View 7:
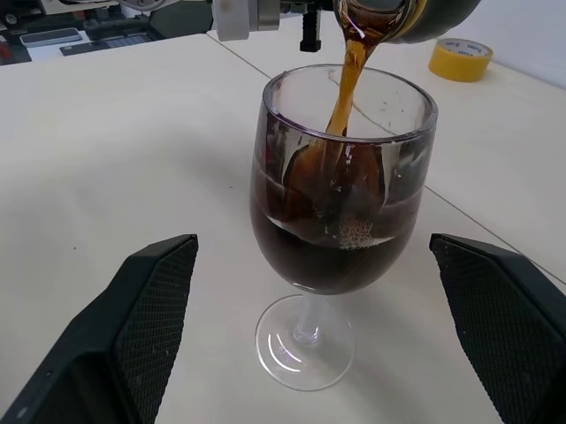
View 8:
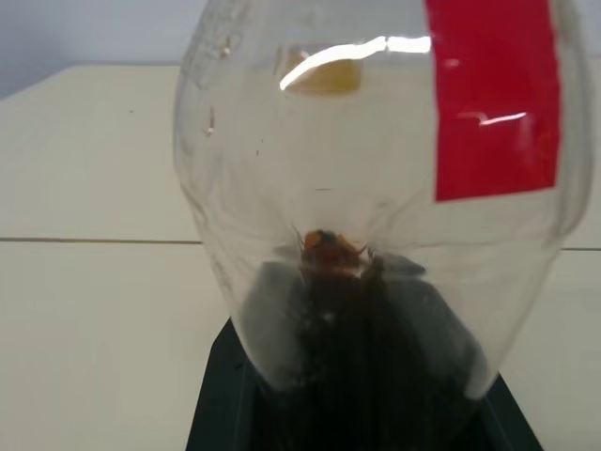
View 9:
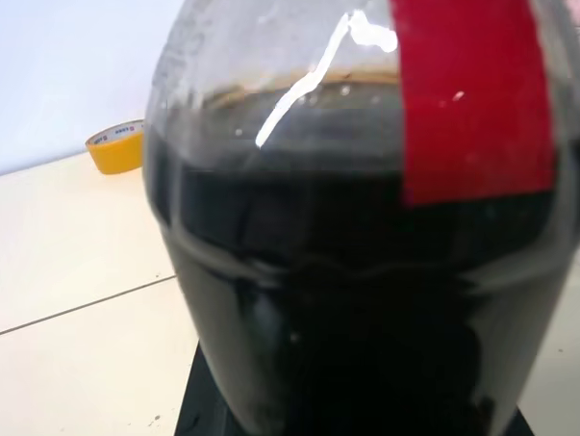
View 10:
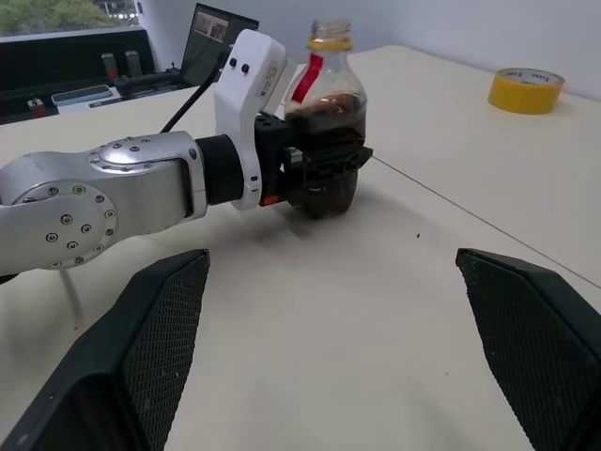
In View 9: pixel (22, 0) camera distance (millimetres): 445
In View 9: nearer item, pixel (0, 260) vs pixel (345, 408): pixel (345, 408)
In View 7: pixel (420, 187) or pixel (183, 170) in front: pixel (420, 187)
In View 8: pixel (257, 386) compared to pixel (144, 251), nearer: pixel (257, 386)
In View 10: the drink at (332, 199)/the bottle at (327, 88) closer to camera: bottle
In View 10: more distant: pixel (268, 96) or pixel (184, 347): pixel (268, 96)
